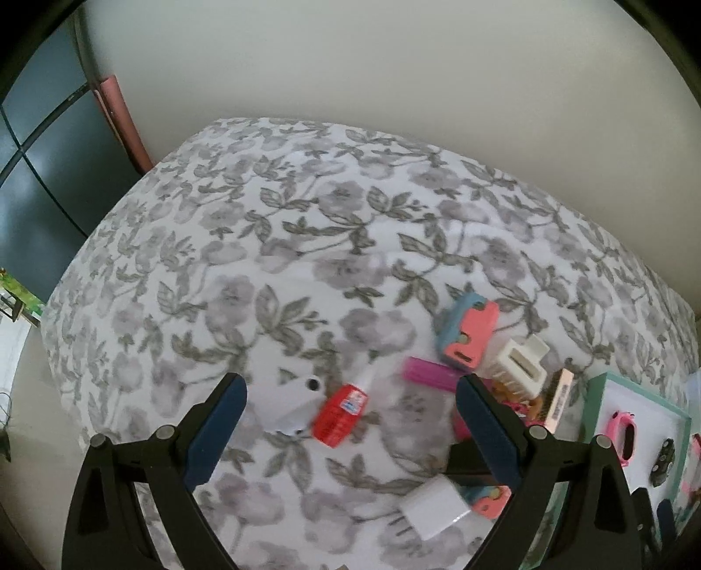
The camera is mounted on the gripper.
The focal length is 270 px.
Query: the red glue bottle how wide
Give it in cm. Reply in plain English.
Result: The real width of the red glue bottle is roughly 2.8 centimeters.
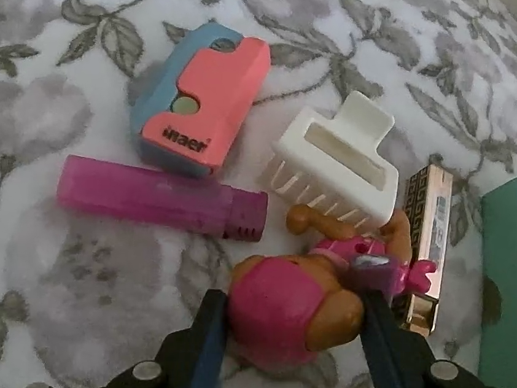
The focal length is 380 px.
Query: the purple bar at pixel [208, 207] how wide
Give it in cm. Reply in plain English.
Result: The real width of the purple bar at pixel [208, 207] is roughly 1.9 centimeters.
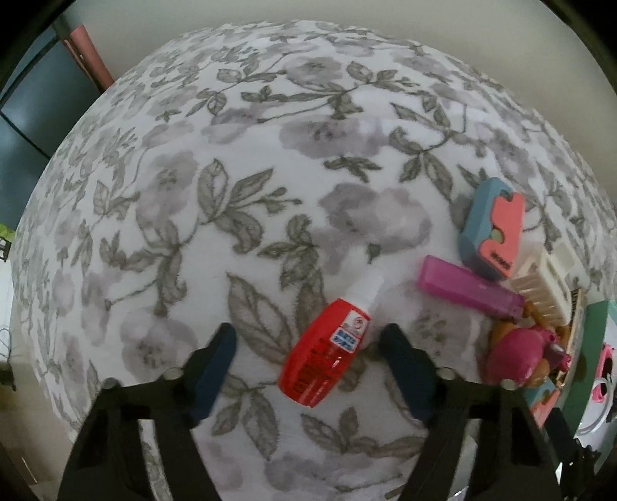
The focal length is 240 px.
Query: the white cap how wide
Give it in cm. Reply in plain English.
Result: The real width of the white cap is roughly 1.4 centimeters.
